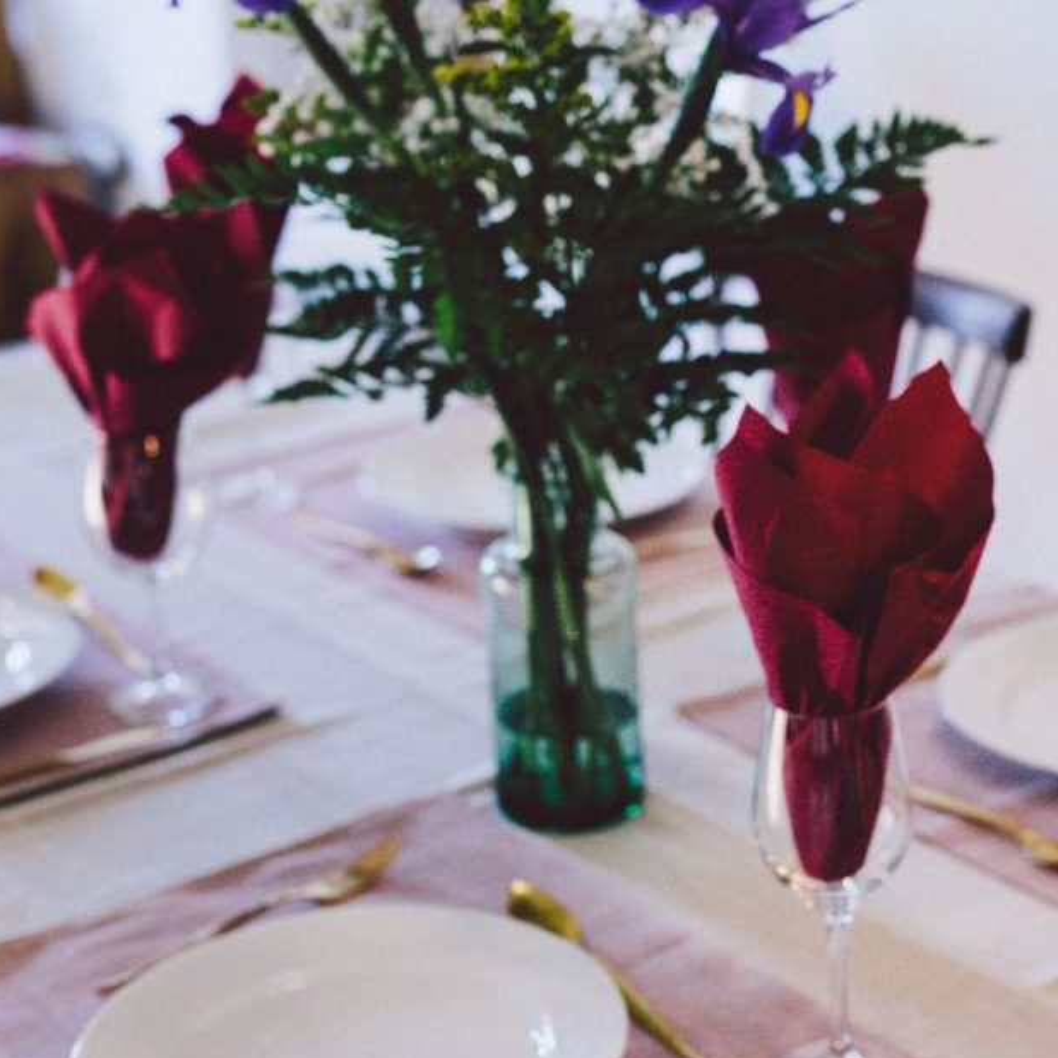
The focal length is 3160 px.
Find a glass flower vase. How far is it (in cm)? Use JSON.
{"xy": [565, 682], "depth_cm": 176.2}
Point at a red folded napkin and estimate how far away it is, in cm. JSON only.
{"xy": [851, 577], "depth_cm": 143.3}
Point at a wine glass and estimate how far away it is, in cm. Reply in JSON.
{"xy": [831, 870], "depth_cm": 149.2}
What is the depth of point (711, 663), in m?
2.02
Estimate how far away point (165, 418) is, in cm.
187.8
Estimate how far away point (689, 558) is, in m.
2.19
